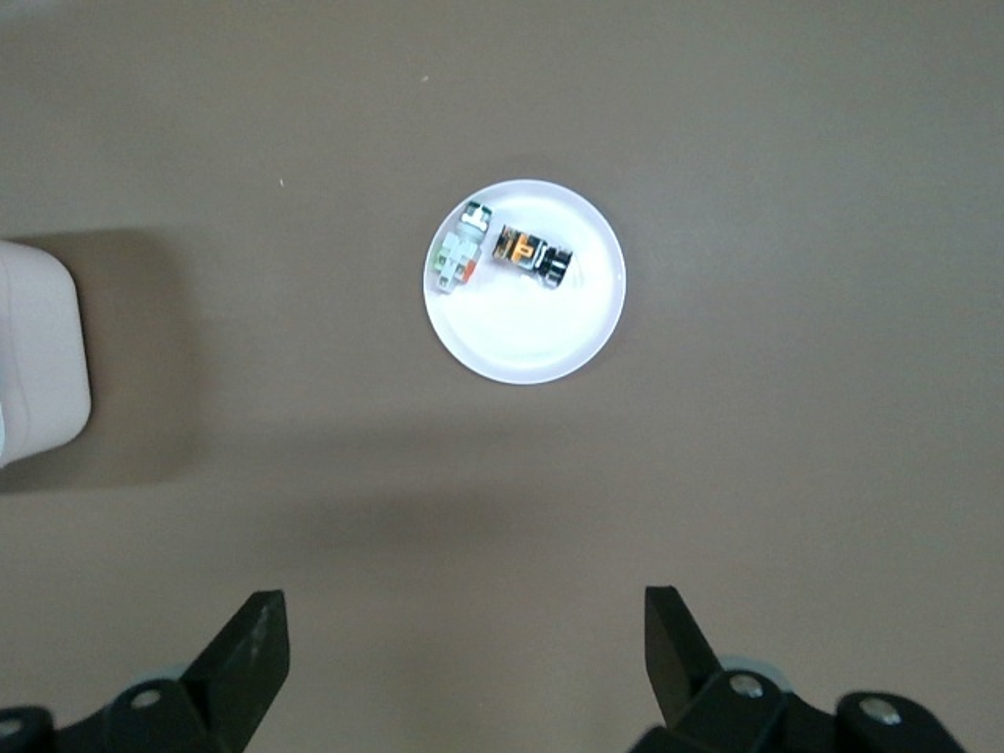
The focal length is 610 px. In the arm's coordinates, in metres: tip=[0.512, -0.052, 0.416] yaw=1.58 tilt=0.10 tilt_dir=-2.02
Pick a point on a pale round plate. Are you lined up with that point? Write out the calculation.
Pale round plate: pixel (513, 330)
Going straight down, the gripper lands at: (531, 411)
Gap right in the image ~ -0.016 m
Gap up in the image ~ 0.077 m
Image right, in the arm's axes = (cos(yaw), sin(yaw)) = (cos(1.58), sin(1.58)) = (-0.009, 1.000)
Image up, in the arm's axes = (-sin(yaw), cos(yaw)) = (-1.000, -0.009)
Move = gap right * image right + gap up * image up = -0.016 * (-0.009, 1.000) + 0.077 * (-1.000, -0.009) = (-0.077, -0.017) m
Goal = tip + move = (0.512, -0.052) + (-0.077, -0.017) = (0.435, -0.069) m
Length of the move = sqrt((-0.077)**2 + (-0.017)**2) = 0.079 m
Lined up (within 0.02 m)? 0.079 >= 0.02, so no
